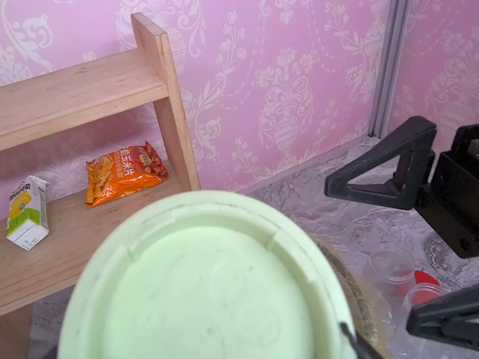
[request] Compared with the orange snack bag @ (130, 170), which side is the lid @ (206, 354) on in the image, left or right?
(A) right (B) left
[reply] A
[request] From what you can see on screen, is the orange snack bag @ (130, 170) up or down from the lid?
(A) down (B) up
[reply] B
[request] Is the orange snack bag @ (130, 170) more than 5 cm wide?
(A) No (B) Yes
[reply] B
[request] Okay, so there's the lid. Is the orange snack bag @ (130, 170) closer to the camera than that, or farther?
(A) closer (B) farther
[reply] B
